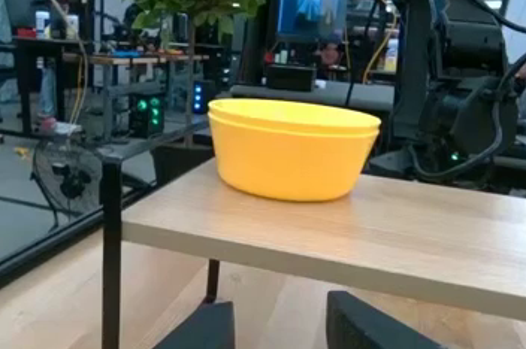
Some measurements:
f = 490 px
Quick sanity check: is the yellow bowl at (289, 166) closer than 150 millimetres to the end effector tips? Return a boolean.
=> False
